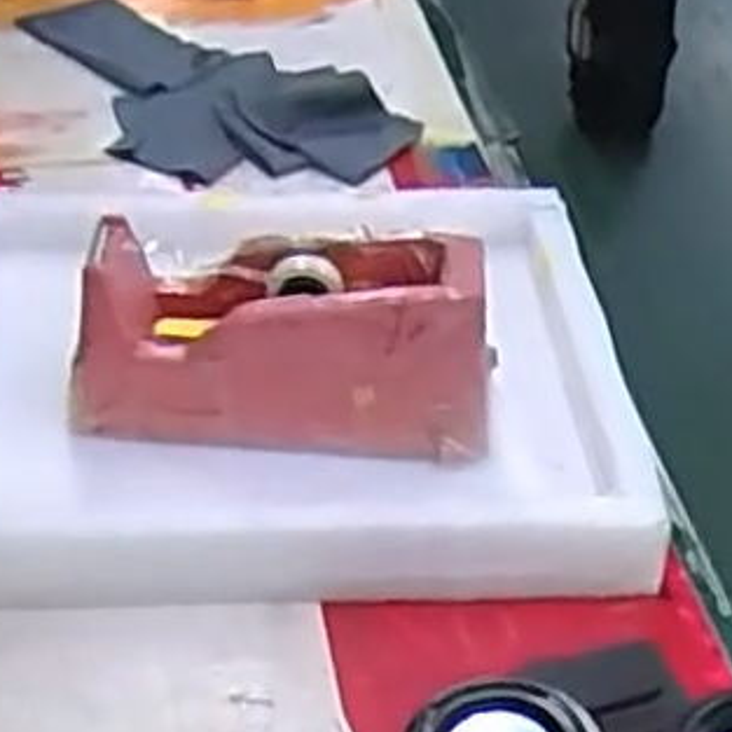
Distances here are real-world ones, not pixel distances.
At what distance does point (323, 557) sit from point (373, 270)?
149 millimetres

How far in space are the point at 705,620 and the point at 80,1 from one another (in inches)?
30.00

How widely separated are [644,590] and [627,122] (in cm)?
51.8

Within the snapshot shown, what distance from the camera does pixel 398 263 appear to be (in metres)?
0.72

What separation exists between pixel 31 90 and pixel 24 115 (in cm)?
3.2

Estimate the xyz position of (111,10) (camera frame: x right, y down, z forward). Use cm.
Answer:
(-20.1, -28.0, 116.3)

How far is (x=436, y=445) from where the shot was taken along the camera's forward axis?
722 millimetres

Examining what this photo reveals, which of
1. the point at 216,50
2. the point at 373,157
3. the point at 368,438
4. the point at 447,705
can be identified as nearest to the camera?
the point at 447,705

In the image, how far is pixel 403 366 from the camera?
0.69 meters

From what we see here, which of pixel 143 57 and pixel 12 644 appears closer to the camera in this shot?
pixel 12 644

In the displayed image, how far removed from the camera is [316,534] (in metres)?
0.65

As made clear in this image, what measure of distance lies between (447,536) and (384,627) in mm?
54

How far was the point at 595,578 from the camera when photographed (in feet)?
2.22

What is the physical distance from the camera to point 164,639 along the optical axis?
655mm

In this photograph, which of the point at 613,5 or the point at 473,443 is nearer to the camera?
the point at 473,443

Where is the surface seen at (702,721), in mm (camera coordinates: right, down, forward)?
(100, 106, 446)

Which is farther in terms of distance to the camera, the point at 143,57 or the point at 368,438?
the point at 143,57

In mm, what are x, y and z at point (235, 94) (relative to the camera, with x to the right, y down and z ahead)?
(-93, -192, 1051)

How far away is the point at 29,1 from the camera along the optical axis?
1.18 metres

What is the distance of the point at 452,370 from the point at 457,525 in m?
0.07

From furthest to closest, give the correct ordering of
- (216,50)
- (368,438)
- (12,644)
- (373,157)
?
(216,50) → (373,157) → (368,438) → (12,644)

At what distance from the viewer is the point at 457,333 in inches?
26.93

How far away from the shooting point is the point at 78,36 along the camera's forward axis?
110.8 centimetres
